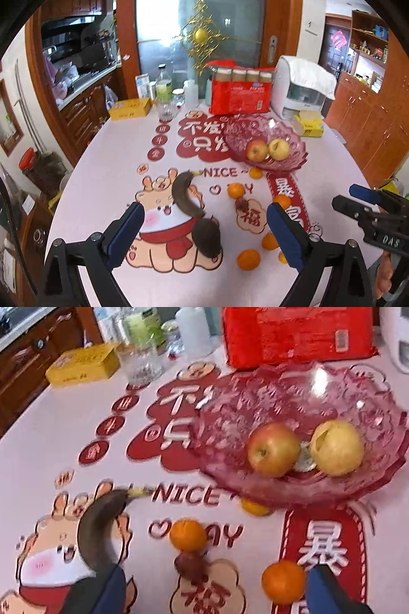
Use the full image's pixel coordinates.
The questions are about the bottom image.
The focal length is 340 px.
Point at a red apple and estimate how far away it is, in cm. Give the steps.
Position in the image: (273, 449)
Endpoints: (263, 476), (283, 423)
Size in the image = √((283 - 263)² + (476 - 423)²) = 57 px
Physical size ≈ 6.7 cm
Distance from the camera = focal length · physical size / size in the image = 340 · 6.7 / 57 = 40.0 cm
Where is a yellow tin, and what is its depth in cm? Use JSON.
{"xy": [82, 366], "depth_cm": 70.0}
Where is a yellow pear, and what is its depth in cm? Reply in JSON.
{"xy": [337, 448], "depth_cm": 36.1}
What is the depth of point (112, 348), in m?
0.714
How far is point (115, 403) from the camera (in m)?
0.629
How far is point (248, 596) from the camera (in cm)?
32.8
